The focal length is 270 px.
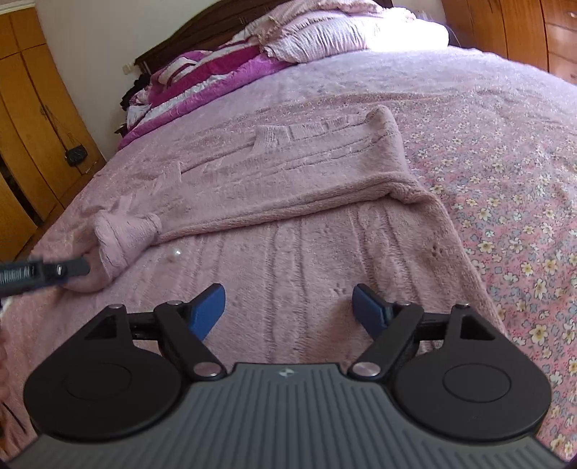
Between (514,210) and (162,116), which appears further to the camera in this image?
(162,116)

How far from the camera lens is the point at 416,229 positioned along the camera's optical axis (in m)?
0.177

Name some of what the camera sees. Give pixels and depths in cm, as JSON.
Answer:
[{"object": "pink knit sweater", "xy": [325, 188], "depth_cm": 24.3}, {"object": "bed", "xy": [505, 126], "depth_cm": 24.1}]

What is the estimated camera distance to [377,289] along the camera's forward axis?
159 millimetres

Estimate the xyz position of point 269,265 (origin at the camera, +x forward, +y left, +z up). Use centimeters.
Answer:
(20.3, 1.4, -3.0)

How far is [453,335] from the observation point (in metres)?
0.064

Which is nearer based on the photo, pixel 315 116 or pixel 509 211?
pixel 509 211

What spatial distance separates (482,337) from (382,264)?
108 mm

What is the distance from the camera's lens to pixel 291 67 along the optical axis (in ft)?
3.670

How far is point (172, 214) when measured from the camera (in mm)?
311

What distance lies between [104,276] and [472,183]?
36.8 cm

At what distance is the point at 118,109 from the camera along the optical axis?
208.2 centimetres

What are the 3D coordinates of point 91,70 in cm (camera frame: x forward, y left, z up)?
(178.4, 193.1, 152.4)

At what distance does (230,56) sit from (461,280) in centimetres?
179.9

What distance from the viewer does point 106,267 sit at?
23.1 cm

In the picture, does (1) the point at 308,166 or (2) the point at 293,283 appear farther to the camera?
(1) the point at 308,166

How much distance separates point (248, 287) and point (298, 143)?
0.694 ft

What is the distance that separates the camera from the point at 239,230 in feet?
0.815
